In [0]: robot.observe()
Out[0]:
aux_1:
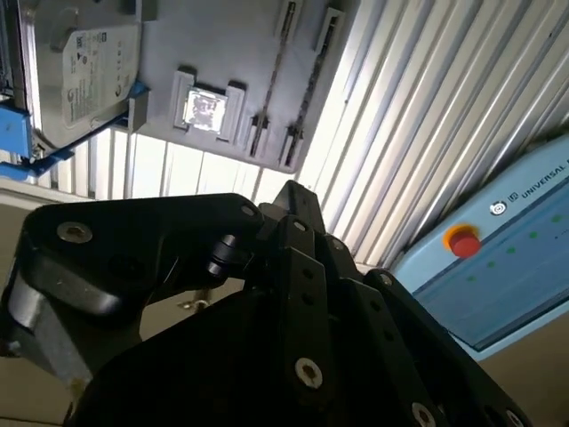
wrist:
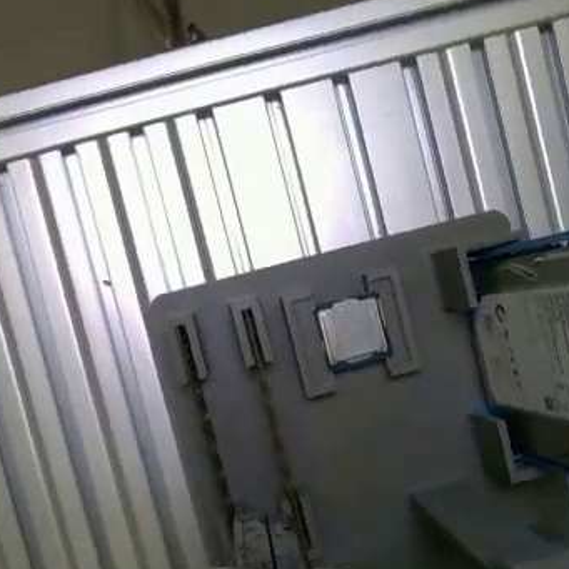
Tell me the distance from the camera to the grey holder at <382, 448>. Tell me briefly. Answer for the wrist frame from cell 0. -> Roughly 37.1 centimetres from the viewpoint.
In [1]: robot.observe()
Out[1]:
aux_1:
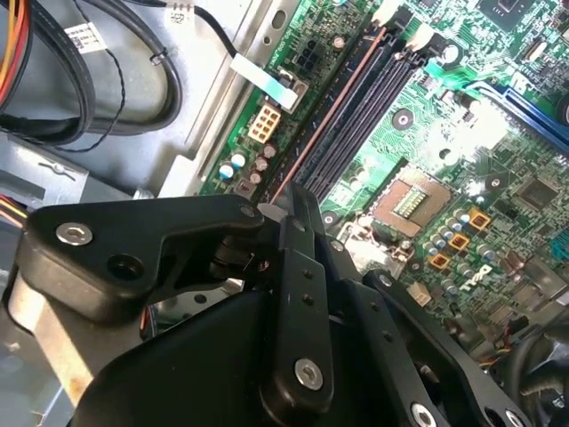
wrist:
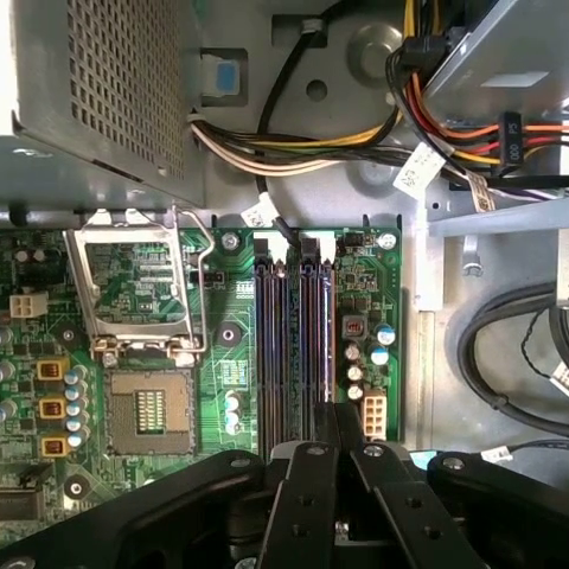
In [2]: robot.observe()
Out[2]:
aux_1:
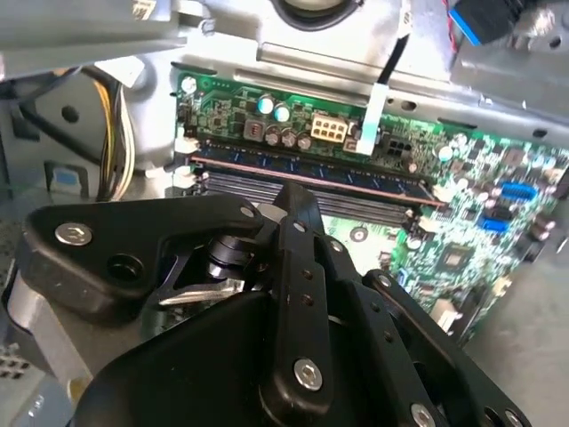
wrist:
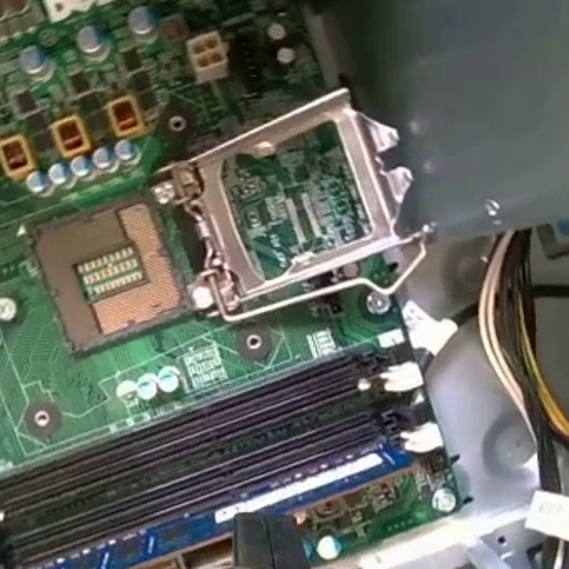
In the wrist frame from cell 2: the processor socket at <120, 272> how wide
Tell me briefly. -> 3.9 centimetres wide.
